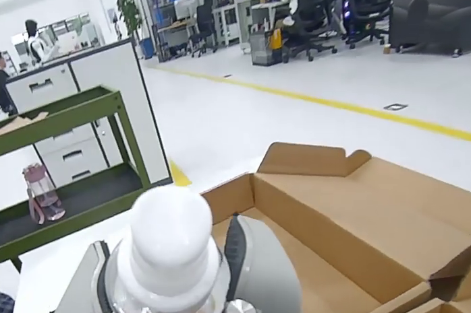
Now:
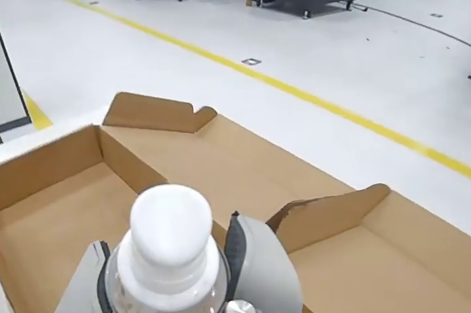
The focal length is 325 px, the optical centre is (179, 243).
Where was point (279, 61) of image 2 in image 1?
[426, 103]
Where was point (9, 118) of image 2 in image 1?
[158, 178]
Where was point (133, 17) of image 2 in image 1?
[264, 82]
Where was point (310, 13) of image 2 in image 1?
[460, 50]
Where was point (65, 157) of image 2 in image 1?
[220, 202]
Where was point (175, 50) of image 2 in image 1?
[307, 106]
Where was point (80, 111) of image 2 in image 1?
[218, 168]
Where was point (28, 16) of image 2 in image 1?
[174, 94]
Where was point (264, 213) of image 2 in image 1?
[443, 254]
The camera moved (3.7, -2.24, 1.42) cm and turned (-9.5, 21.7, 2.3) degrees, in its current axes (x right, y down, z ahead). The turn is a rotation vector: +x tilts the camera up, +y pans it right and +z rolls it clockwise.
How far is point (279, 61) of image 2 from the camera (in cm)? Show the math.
Same point in image 1: (426, 103)
Lens distortion: too large to triangulate
Depth by eye ≈ 239.5 cm
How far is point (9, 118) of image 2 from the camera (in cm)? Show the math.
Same point in image 1: (158, 178)
Lens distortion: small
Without the rotation = (158, 178) rotated by (9.5, -21.7, -2.3) degrees = (15, 112)
Parallax in x = 15 - 9 = 6 px, too small to triangulate
Depth by eye ≈ 191.8 cm
